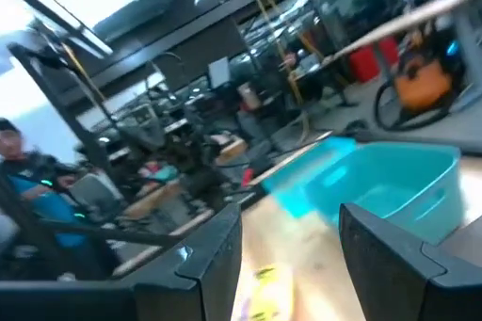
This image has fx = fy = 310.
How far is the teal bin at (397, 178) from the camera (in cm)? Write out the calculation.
Physical span ≈ 21.5 cm
Edges: (307, 182), (461, 197)
Span in pixels = √((461 − 307)² + (197 − 182)²) = 155 px
Distance from the camera = focal length × physical span / span in pixels = 310 × 21.5 / 155 = 43.0 cm
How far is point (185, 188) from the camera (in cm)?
71.4
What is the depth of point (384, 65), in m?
3.275
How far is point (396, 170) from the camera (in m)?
0.456
